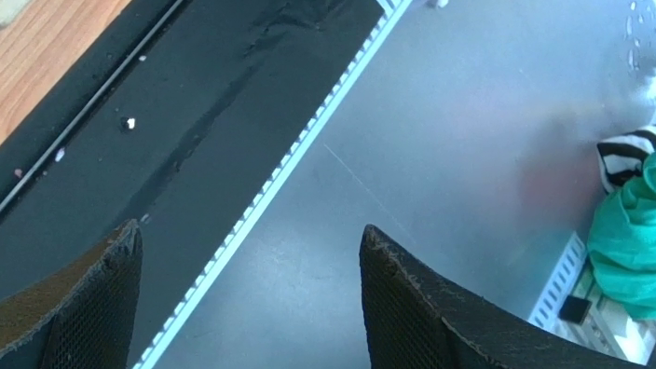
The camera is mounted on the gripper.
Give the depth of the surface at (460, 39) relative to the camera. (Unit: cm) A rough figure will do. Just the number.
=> 51
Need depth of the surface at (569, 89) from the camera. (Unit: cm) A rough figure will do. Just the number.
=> 63
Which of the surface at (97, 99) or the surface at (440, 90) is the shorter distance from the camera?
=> surface at (97, 99)
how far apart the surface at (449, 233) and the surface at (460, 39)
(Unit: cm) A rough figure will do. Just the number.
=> 16
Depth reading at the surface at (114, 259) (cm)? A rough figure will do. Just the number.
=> 11
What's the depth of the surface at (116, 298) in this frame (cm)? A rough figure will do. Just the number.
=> 12
